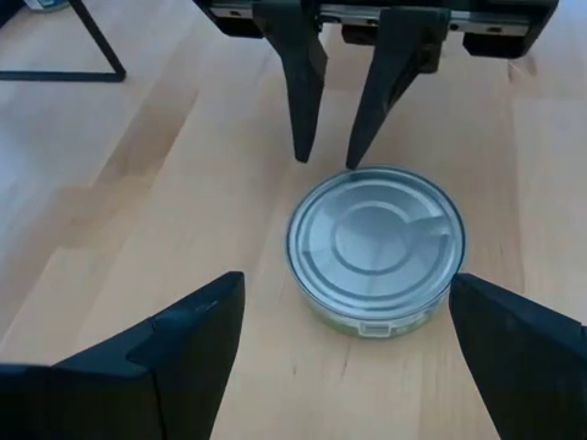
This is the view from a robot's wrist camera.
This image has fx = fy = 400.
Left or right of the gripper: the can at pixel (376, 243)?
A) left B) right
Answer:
B)
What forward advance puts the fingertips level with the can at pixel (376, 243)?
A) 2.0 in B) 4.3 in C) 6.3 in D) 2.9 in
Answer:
D)
